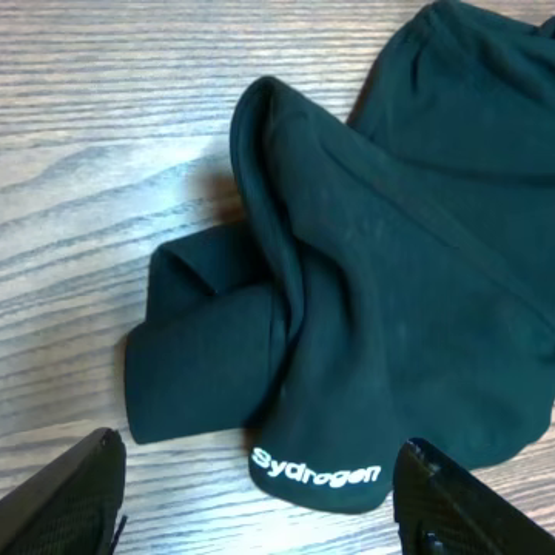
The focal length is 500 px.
The lateral shift required before the jaws line up with the dark fabric @ (500, 232) is 119mm to the right.
Counting only the direction the gripper points, the dark fabric @ (500, 232) is ahead of the jaw tips by 165mm.
